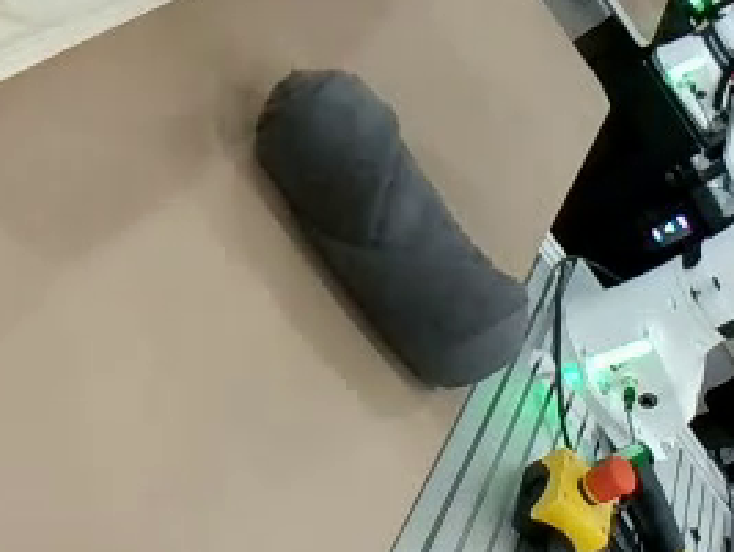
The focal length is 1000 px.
- Along the viewing direction, how far away is the surface at (688,48)?
- about 197.8 cm
- Where along the depth axis is the surface at (468,223), counting from the camera?
- about 74.9 cm
- Can you tell me whether the surface at (31,512) or the surface at (290,39) is closer to the camera?
- the surface at (31,512)
- What distance separates the surface at (6,127) from the camera?
- about 45.1 cm
